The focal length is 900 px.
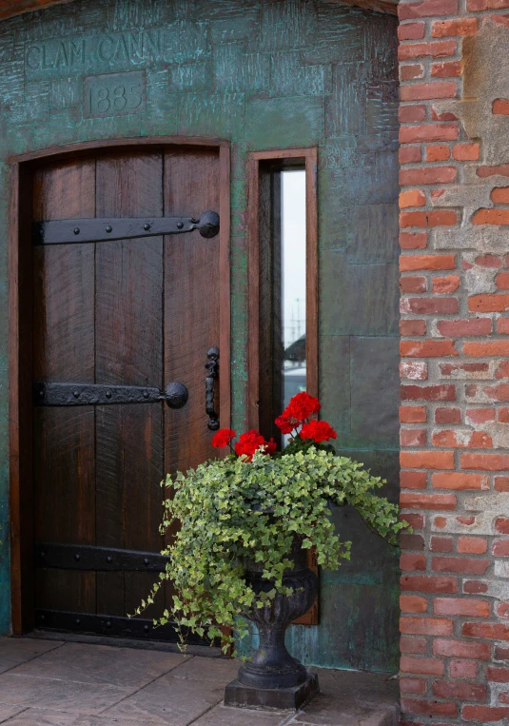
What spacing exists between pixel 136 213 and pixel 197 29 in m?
0.80

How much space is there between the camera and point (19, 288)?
3.96m

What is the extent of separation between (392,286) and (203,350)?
0.84 m

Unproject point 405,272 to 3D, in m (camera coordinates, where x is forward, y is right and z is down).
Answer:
(2.98, 0.50, -0.30)

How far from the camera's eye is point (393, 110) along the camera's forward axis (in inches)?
137

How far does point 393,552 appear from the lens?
347cm

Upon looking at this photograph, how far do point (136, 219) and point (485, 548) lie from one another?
1.99 metres

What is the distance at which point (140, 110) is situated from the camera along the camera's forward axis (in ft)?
12.4

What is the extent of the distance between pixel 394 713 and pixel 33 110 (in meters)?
2.86

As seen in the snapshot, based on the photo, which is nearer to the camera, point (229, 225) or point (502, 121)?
point (502, 121)

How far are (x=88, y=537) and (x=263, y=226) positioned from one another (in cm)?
156

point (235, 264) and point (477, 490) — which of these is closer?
point (477, 490)

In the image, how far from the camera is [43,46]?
3.97 meters

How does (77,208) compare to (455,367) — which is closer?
(455,367)

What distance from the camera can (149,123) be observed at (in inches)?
148

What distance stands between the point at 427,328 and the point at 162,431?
1360 mm

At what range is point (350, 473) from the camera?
9.77 feet

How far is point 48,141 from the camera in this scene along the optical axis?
12.9 ft

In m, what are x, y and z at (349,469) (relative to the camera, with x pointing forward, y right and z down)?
(2.98, 0.31, 0.35)

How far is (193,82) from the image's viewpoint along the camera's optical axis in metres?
3.72

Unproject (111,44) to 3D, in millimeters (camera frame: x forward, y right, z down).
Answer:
(3861, -611, -1364)
